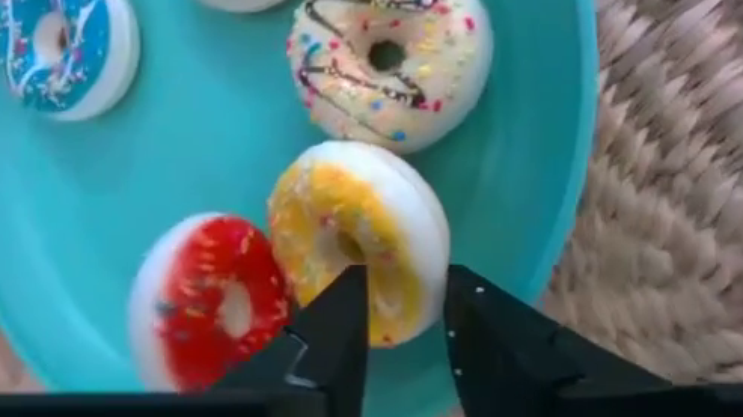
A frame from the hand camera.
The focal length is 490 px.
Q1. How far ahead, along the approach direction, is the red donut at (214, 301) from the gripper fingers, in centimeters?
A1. 0.9 cm

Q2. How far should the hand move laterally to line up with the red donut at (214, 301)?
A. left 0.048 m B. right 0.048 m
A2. A

